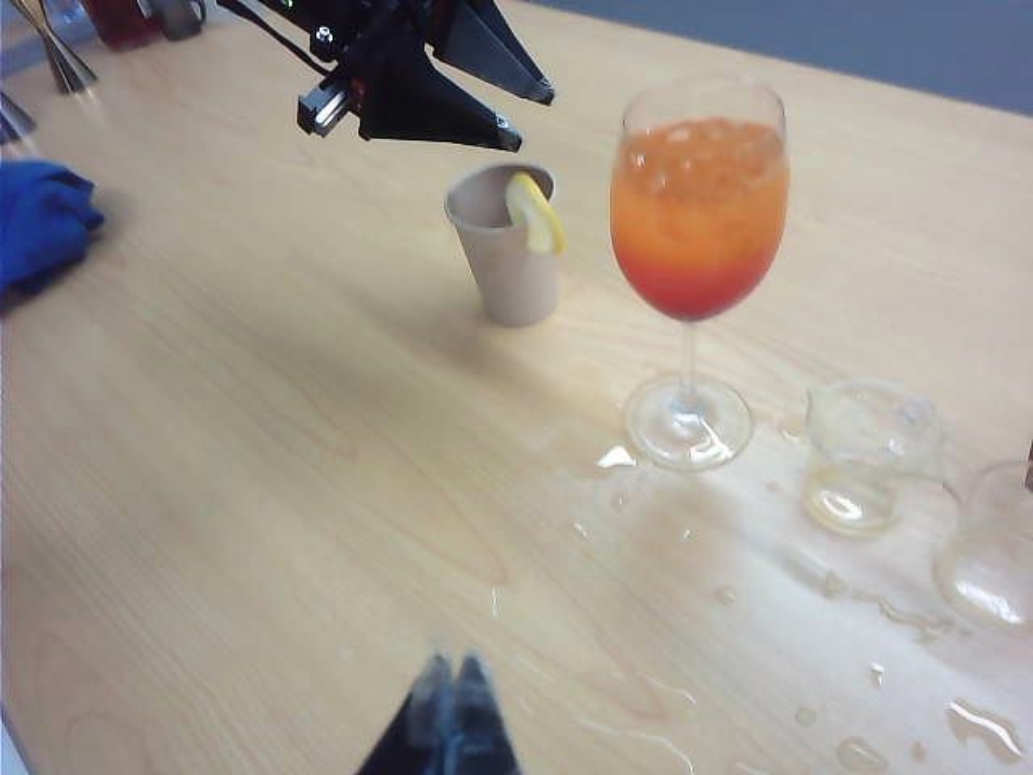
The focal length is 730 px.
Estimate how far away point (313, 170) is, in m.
0.71
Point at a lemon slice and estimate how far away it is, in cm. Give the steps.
Pixel: (528, 209)
Opposite edges: (511, 180), (556, 252)
Size in pixels = √((556 - 511)² + (252 - 180)²) = 85 px
Actual size ≈ 5.2 cm
Distance = focal length · actual size / size in pixels = 730 · 5.2 / 85 = 44.7 cm
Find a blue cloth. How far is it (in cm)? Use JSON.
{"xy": [49, 218], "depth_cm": 62.7}
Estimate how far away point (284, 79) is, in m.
0.87
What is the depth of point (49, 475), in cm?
49.3
